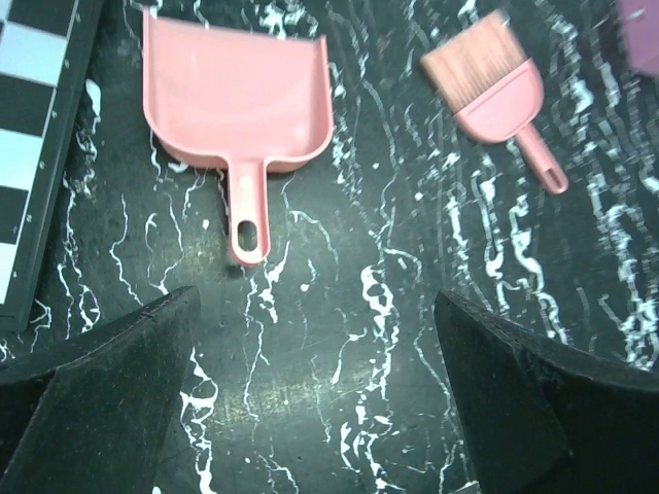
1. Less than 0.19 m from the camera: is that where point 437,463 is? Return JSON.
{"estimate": false}
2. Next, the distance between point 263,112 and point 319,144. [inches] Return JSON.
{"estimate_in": 2.2}
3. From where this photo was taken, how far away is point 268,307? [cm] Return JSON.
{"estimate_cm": 31.0}
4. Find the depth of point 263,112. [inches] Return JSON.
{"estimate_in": 12.9}
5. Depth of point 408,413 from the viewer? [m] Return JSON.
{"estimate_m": 0.335}
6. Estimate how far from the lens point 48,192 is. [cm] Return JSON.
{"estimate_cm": 25.4}
